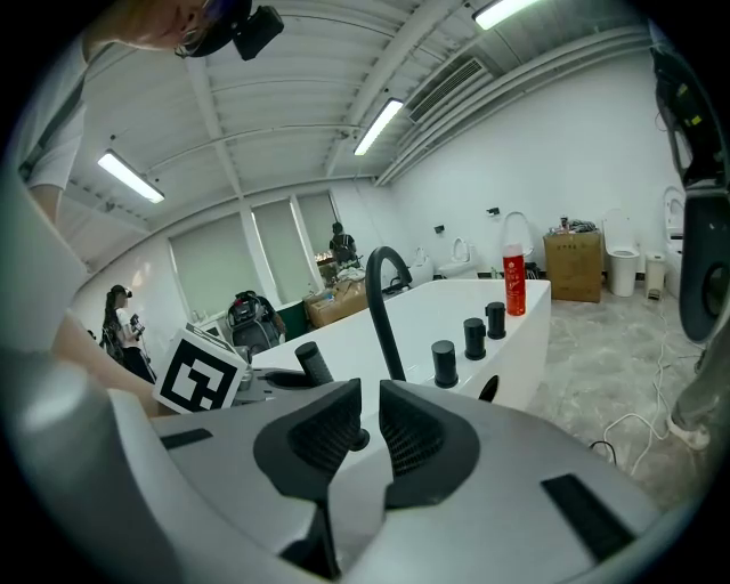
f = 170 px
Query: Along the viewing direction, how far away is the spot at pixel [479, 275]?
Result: ~315 centimetres
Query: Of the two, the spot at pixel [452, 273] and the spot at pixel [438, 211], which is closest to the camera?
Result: the spot at pixel [452, 273]
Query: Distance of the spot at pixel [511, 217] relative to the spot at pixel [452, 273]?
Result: ~135 centimetres
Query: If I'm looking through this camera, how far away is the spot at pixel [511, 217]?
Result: ~208 centimetres
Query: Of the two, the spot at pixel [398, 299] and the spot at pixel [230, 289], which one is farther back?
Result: the spot at pixel [230, 289]
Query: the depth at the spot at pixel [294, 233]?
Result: ~394 centimetres
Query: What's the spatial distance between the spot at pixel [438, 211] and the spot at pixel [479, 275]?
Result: ~167 centimetres
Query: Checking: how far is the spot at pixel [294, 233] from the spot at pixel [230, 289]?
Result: ~201 centimetres
